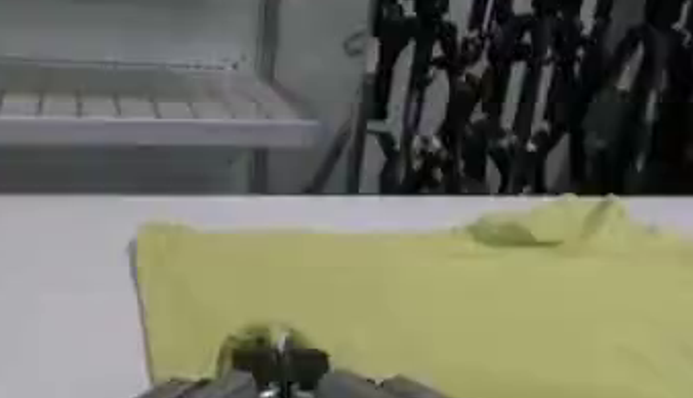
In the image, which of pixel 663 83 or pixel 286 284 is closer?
pixel 286 284

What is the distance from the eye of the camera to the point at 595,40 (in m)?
1.569

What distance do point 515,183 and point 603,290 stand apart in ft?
2.971

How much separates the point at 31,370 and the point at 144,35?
1.054 meters

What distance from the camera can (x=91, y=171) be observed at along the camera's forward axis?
126.8cm

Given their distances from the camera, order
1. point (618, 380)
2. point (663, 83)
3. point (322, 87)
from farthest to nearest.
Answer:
point (663, 83) → point (322, 87) → point (618, 380)

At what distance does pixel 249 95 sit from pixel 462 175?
442mm

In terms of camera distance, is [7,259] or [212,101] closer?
[7,259]

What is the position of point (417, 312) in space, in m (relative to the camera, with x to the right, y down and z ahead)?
(0.041, 0.069, 0.421)

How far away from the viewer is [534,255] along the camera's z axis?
530 millimetres

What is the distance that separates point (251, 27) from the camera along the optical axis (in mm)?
1324

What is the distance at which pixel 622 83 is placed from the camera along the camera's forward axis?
155.0cm

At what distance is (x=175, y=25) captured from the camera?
126.9cm

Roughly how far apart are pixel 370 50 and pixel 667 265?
499mm

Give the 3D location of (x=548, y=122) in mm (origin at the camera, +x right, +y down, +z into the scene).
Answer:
(427, -167, 1550)

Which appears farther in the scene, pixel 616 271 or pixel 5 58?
pixel 5 58

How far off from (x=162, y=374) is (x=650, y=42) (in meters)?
1.394

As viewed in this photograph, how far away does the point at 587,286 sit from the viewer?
493 millimetres

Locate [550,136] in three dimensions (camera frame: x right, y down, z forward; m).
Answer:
(0.429, -0.135, 1.541)

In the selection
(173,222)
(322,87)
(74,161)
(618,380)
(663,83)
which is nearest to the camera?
(618,380)

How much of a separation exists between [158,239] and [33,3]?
2.995 ft

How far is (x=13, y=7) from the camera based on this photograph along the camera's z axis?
1139 millimetres

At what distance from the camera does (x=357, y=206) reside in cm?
56.8
